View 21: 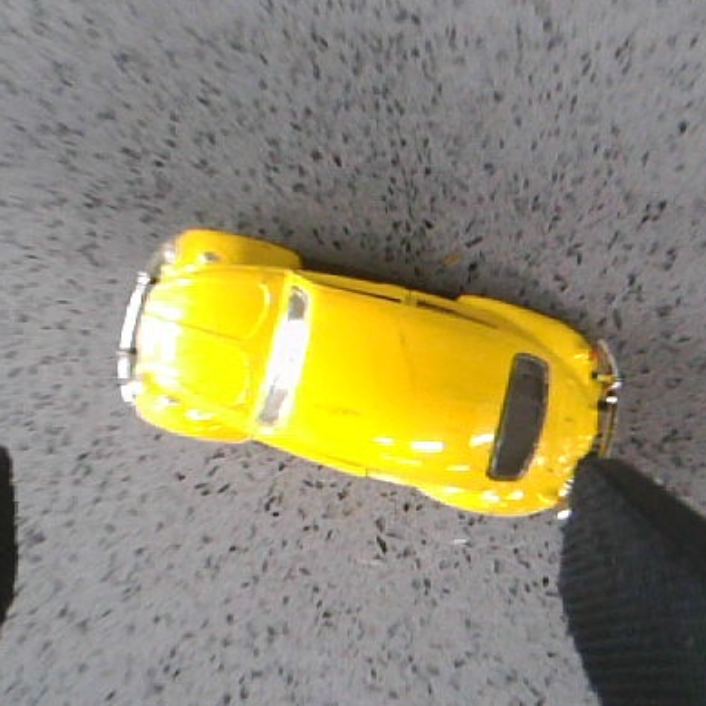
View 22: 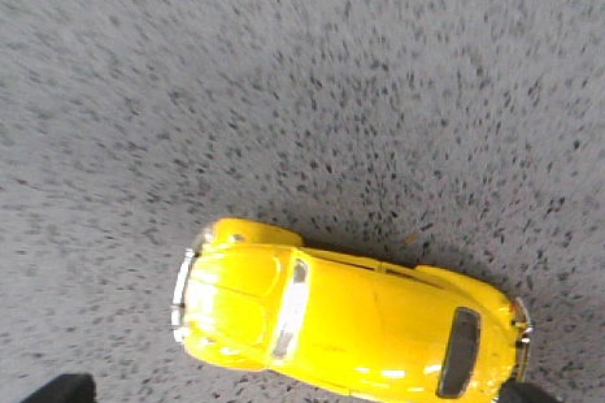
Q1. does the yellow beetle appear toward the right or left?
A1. Right.

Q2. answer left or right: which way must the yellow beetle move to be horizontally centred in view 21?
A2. Left.

